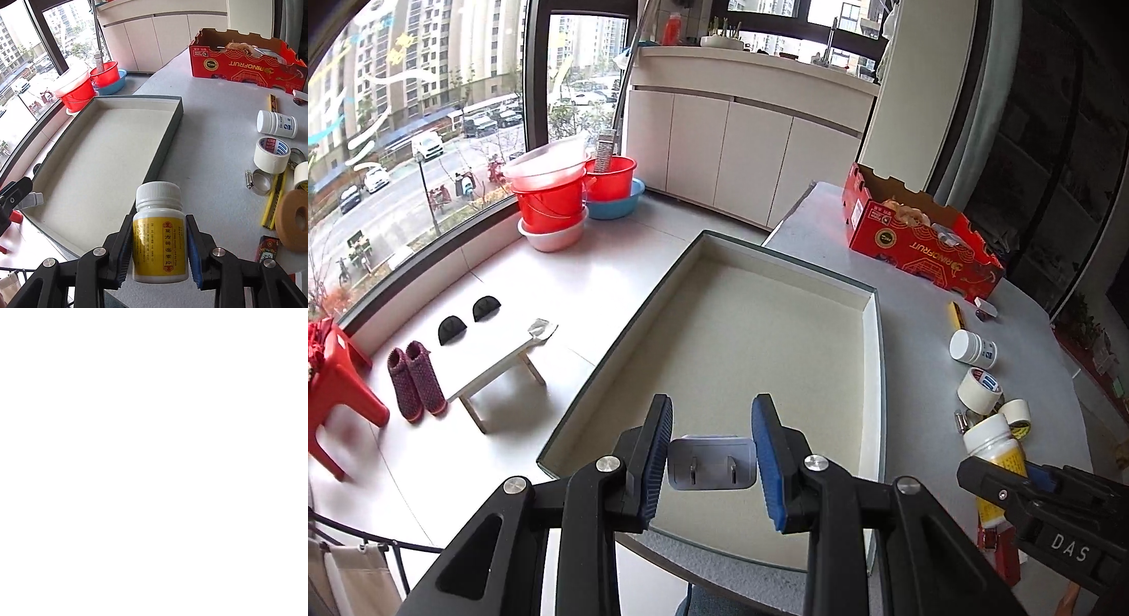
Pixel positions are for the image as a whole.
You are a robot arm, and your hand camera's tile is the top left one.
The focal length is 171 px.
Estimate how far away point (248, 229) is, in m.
0.180
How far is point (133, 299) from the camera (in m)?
0.161
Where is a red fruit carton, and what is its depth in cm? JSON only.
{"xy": [249, 62], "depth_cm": 27.7}
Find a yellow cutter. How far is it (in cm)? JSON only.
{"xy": [275, 199], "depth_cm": 18.4}
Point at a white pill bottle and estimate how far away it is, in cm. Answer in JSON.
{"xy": [159, 235], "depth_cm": 8.9}
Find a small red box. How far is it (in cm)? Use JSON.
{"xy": [268, 248], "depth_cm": 15.4}
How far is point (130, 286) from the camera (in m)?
0.170
